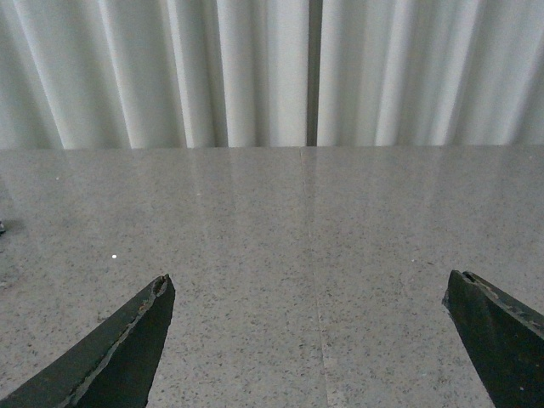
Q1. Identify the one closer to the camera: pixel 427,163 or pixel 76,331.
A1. pixel 76,331

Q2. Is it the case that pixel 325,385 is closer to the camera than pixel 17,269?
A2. yes

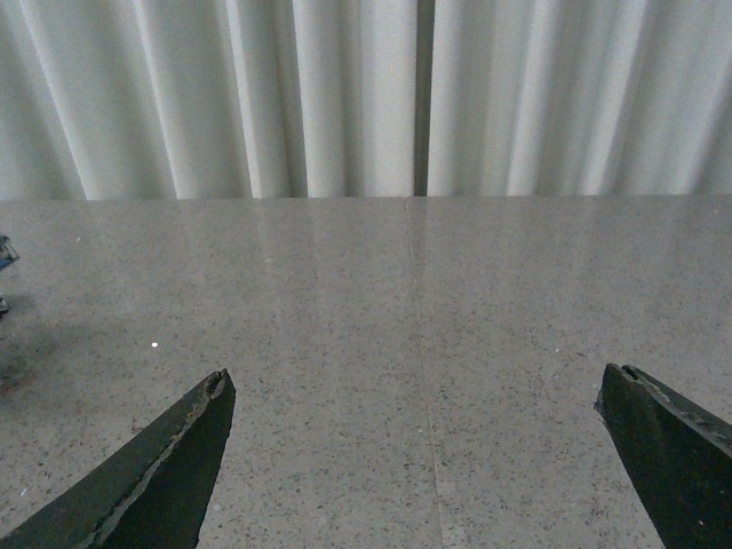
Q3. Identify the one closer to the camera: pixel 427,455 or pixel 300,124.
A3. pixel 427,455

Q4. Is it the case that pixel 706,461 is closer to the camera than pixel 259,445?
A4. yes

